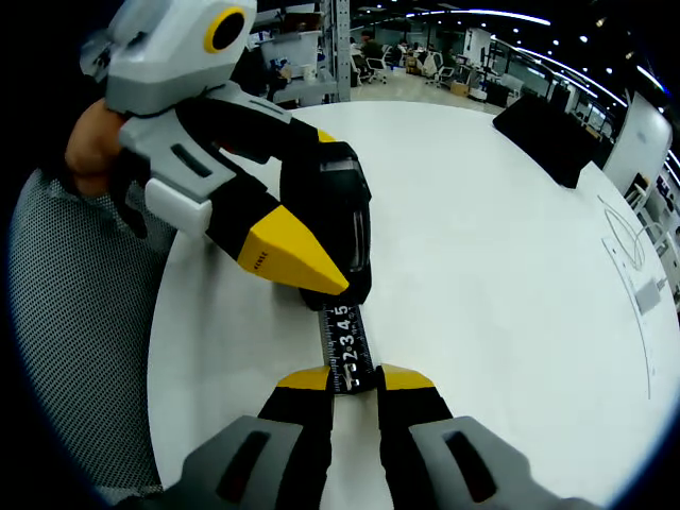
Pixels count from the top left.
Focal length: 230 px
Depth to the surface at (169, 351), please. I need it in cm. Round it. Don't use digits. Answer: Twelve centimetres.
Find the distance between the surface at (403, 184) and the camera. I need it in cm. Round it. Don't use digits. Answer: Twenty-two centimetres.
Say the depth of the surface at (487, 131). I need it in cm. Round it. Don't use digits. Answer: Thirty-four centimetres.
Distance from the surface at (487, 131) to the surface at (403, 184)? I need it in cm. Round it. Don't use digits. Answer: Thirty-one centimetres.
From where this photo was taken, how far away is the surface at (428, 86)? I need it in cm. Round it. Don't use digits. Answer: Three hundred twenty-eight centimetres.
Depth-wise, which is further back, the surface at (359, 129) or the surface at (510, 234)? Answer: The surface at (359, 129).
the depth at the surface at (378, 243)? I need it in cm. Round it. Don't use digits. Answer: Eighteen centimetres.
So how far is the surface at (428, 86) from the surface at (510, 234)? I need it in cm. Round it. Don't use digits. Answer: Four hundred eighty-five centimetres.
